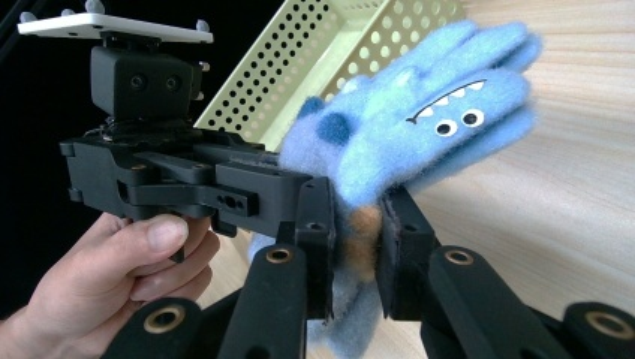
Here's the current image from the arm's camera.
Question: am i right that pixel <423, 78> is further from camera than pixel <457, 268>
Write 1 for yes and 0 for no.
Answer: 1

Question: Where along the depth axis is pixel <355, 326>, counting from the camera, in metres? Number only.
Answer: 0.092

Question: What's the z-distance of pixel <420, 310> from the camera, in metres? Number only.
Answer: 0.074

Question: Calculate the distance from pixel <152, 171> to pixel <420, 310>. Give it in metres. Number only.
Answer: 0.109

